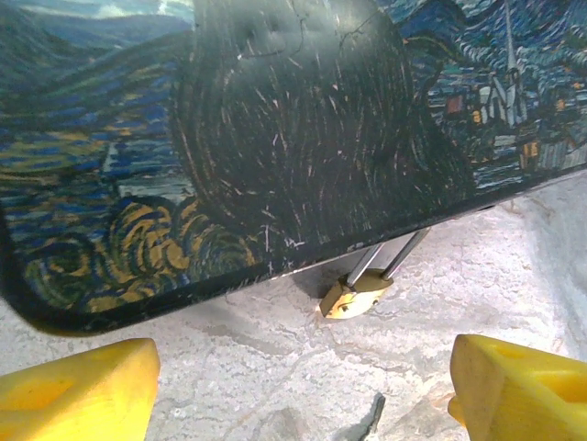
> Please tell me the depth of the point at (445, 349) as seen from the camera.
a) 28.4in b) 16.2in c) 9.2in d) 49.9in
c) 9.2in
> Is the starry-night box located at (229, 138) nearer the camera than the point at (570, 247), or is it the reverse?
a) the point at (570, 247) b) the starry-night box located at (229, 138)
b) the starry-night box located at (229, 138)
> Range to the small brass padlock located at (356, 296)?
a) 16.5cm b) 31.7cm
a) 16.5cm
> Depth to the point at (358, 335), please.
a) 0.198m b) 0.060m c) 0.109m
a) 0.198m
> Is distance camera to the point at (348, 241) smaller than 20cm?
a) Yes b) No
a) Yes
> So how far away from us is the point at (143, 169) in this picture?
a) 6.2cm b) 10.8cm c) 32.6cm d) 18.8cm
a) 6.2cm
